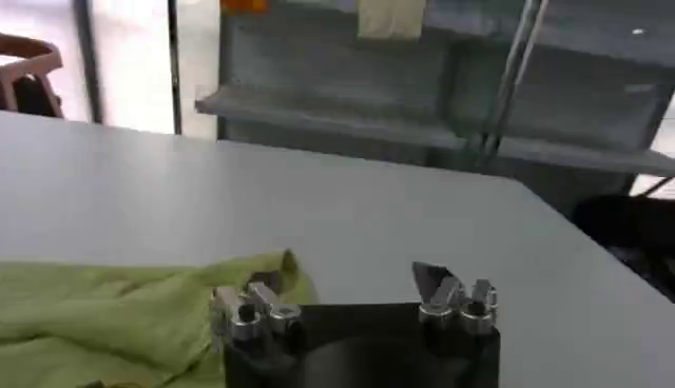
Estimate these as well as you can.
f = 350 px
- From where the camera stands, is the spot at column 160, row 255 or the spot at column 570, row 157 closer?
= spot at column 160, row 255
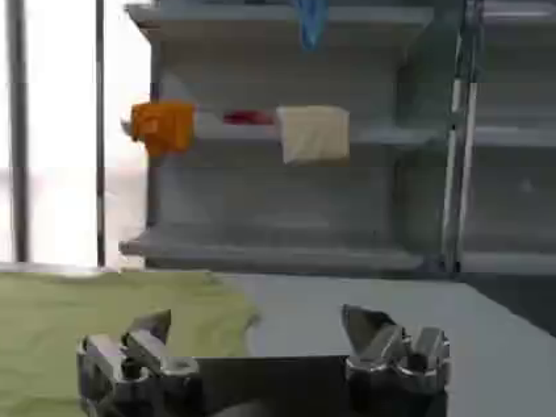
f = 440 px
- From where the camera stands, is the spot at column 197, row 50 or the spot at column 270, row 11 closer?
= spot at column 270, row 11
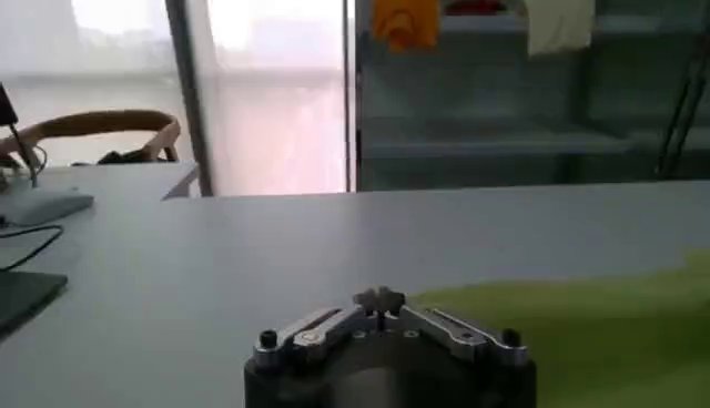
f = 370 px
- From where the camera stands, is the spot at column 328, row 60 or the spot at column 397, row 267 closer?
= spot at column 397, row 267
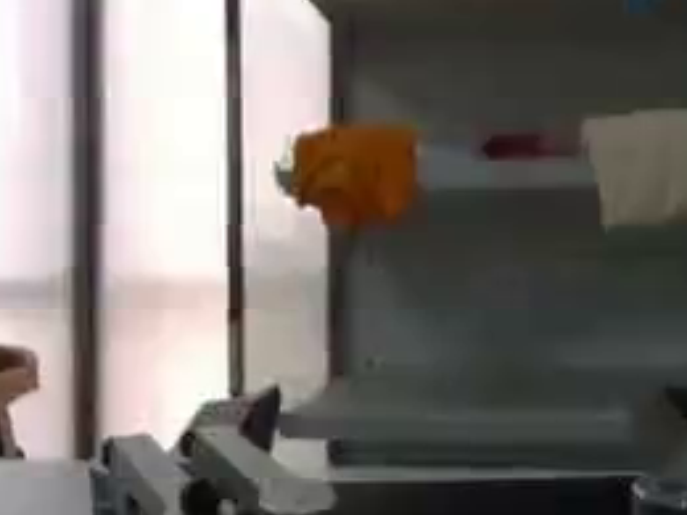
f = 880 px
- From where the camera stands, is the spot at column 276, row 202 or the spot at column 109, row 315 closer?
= spot at column 276, row 202
